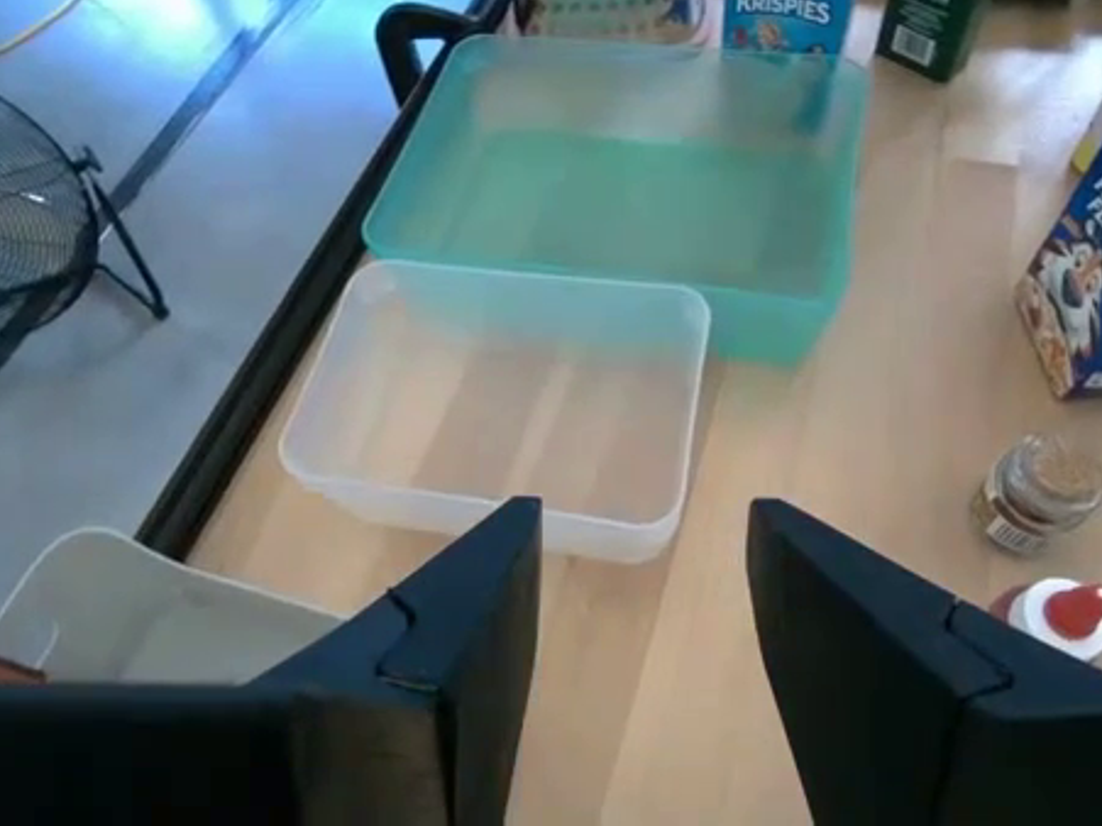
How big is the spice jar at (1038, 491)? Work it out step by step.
Real size ≈ 5.5 cm
Opposite edges: (991, 539), (1077, 453)
Apparent size = √((1077 - 991)² + (539 - 453)²) = 122 px
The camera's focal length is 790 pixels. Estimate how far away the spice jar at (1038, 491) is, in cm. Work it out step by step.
Depth = focal length × real size / apparent size = 790 × 5.5 / 122 = 35.6 cm
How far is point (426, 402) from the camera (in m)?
0.442
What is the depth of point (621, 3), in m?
0.546
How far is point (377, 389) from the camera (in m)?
0.439
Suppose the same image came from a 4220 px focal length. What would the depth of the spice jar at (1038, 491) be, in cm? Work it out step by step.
Depth = focal length × real size / apparent size = 4220 × 5.5 / 122 = 190.2 cm
